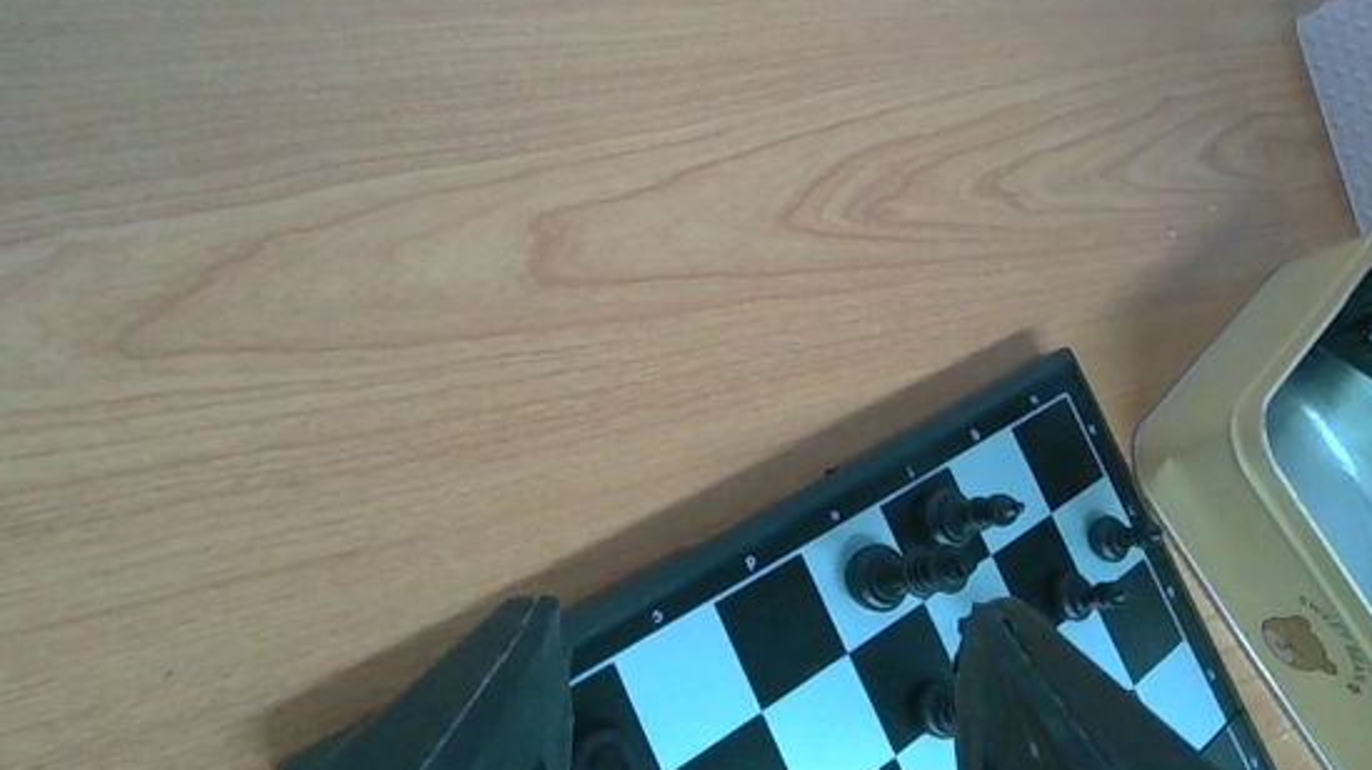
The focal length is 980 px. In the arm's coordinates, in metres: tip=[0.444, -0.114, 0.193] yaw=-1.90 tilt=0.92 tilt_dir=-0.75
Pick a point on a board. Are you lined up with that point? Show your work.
Board: at (735, 663)
Where the gripper would land if lowered straight down: (428, 683)
Error right in the image ≈ 0.077 m
Error up in the image ≈ 0.006 m
Image right, in the arm's axes = (cos(yaw), sin(yaw)) = (cos(-1.90), sin(-1.90)) = (-0.323, -0.946)
Image up, in the arm's axes = (-sin(yaw), cos(yaw)) = (0.946, -0.323)
Move = error right · image right + error up · image up = 0.077 · (-0.323, -0.946) + 0.006 · (0.946, -0.323) = (-0.019, -0.075) m
New position = tip + move = (0.444, -0.114) + (-0.019, -0.075) = (0.425, -0.189) m
Distance to move = √((-0.019)² + (-0.075)²) = 0.077 m
Lined up (within 0.02 m)? 0.077 ≥ 0.02, so no
